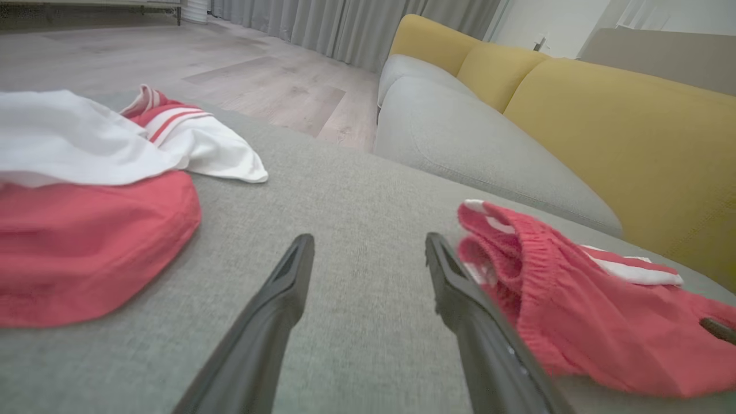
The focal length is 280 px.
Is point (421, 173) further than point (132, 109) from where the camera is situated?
Yes

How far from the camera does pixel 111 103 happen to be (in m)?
0.27

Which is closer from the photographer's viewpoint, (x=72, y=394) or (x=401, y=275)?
(x=72, y=394)

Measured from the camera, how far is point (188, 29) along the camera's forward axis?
2200 millimetres

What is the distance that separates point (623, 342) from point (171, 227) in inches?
10.16

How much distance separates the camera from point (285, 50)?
270.0 centimetres

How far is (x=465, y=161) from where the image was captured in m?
0.58

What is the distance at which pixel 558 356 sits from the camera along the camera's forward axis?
0.16 m

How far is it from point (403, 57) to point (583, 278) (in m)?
2.41

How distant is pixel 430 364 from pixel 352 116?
1720 mm

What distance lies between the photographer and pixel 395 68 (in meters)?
1.77

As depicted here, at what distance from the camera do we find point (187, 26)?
2.27 metres

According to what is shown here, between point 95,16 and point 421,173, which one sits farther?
point 95,16

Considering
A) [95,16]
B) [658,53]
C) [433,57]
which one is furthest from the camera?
[433,57]

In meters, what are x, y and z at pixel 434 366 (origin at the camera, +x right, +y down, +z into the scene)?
(0.036, 0.080, 0.152)

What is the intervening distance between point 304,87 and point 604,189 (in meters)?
1.77

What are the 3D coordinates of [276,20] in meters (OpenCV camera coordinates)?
(-1.031, -2.228, 3.078)

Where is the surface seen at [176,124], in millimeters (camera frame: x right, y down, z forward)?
(-165, -82, 237)

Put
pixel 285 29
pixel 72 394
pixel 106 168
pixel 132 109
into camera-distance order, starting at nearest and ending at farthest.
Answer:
pixel 72 394, pixel 106 168, pixel 132 109, pixel 285 29

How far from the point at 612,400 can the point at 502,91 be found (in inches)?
67.28

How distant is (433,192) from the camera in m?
0.33

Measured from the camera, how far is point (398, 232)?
0.769 ft

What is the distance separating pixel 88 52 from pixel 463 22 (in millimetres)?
3255
